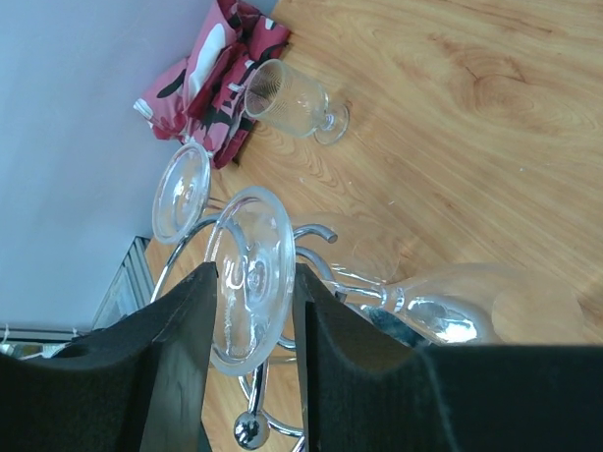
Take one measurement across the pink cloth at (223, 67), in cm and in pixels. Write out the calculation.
Physical size ≈ 25.9 cm
Opposite edges: (179, 138), (259, 12)
Size in pixels = sqrt((259 - 179)^2 + (138 - 12)^2) = 149 px
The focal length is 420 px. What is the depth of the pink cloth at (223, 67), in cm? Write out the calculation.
Depth = focal length * physical size / size in pixels = 420 * 25.9 / 149 = 73.0 cm
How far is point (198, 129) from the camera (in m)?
0.692
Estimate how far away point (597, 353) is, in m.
0.034
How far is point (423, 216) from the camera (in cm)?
40.5
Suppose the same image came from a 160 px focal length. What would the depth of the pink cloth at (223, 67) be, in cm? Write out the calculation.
Depth = focal length * physical size / size in pixels = 160 * 25.9 / 149 = 27.8 cm
